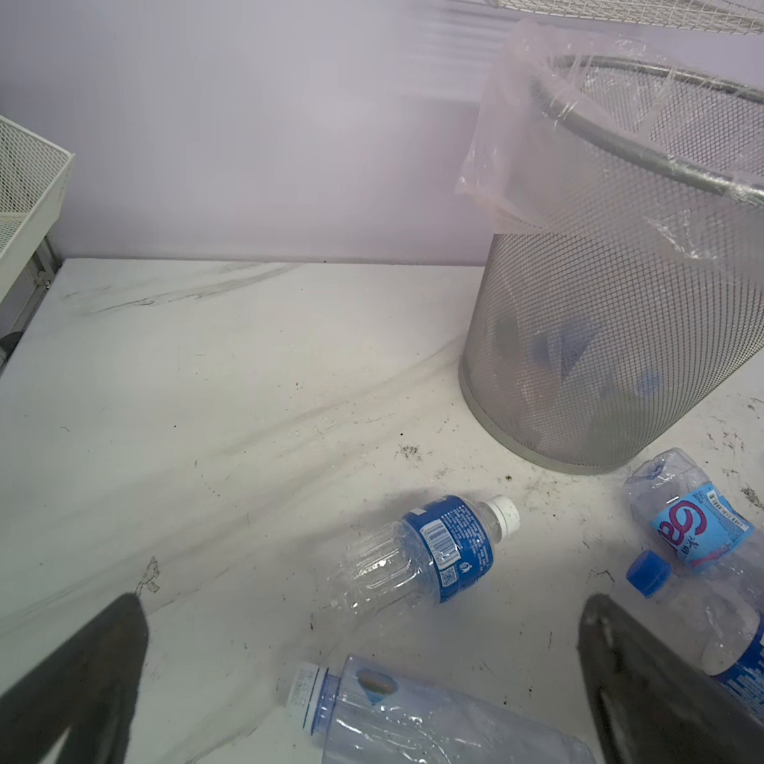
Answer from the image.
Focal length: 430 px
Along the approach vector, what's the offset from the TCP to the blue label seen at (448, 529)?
172 millimetres.
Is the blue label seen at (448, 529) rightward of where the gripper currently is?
Yes.
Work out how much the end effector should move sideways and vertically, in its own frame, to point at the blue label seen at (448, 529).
62 millimetres right / 147 millimetres down.
